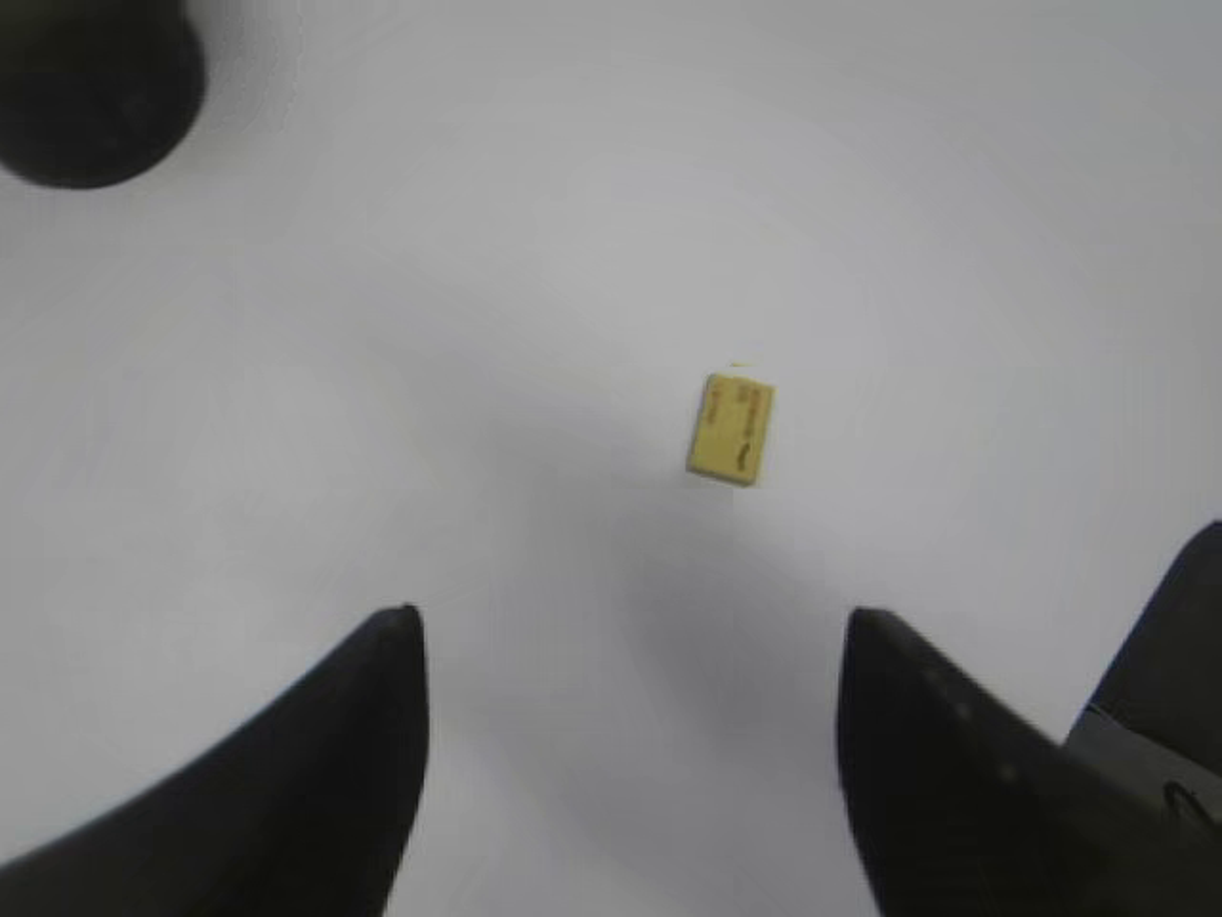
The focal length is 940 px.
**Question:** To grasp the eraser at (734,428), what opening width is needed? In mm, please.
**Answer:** 22mm

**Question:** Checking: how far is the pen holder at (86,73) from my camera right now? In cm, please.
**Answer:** 27.0cm

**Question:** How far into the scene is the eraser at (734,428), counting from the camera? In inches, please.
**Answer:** 11.4in

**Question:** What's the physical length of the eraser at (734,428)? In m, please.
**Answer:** 0.034m

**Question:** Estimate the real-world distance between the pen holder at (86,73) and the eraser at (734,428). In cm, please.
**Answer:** 21.4cm

